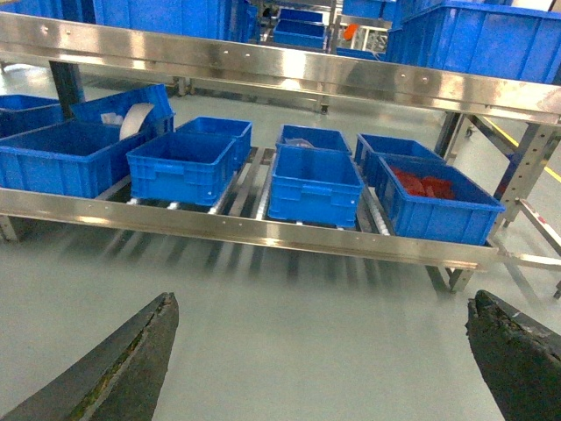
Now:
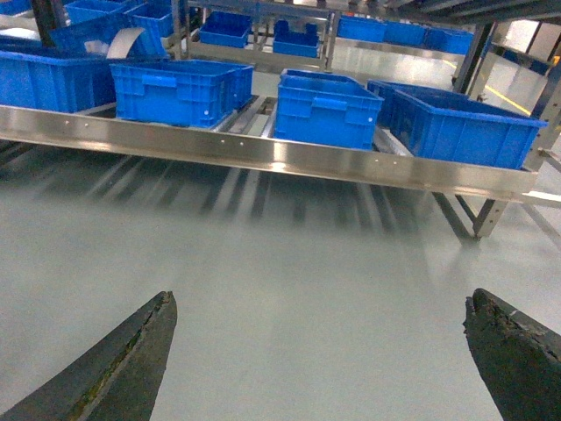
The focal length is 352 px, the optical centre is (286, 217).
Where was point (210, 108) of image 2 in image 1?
[213, 188]
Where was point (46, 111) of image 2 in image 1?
[74, 197]
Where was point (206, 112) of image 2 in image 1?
[209, 193]
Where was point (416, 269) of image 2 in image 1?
[394, 328]
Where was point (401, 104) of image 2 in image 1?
[383, 174]
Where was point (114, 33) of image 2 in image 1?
[127, 107]
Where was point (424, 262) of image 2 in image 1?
[402, 321]
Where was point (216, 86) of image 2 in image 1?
[218, 169]
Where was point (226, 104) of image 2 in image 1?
[227, 172]
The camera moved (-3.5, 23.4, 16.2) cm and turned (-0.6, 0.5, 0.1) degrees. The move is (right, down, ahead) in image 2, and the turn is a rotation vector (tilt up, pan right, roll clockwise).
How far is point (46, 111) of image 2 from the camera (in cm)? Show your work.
Same point in image 1: (74, 197)
Lens distortion: small
With the camera's turn undone = (74, 197) rotated by (0.6, -0.5, -0.1) degrees = (70, 194)
Parallax in y = 194 - 111 = 83 px
Pixels from centre = 194 - 217 = -23 px
Depth = (focal length · move down - pixels from centre · move ahead) / parallax = (352 · 23.4 - (-23) · 16.2) / 83 = (8236.8 - (-372.6)) / 83 = 8609.4 / 83 = 103.7 cm
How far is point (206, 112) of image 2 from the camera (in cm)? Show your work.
Same point in image 1: (209, 193)
Lens distortion: small
With the camera's turn undone = (209, 193) rotated by (0.6, -0.5, -0.1) degrees = (206, 189)
Parallax in y = 189 - 112 = 77 px
Pixels from centre = 189 - 217 = -28 px
Depth = (focal length · move down - pixels from centre · move ahead) / parallax = (352 · 23.4 - (-28) · 16.2) / 77 = (8236.8 - (-453.6)) / 77 = 8690.4 / 77 = 112.9 cm
